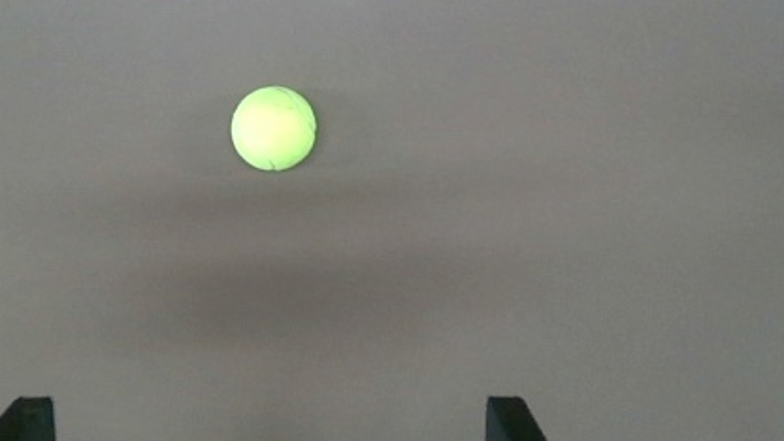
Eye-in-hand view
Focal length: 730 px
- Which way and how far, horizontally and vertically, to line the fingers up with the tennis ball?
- 2.6 cm to the left / 3.1 cm up
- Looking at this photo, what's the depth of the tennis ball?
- About 56.1 cm
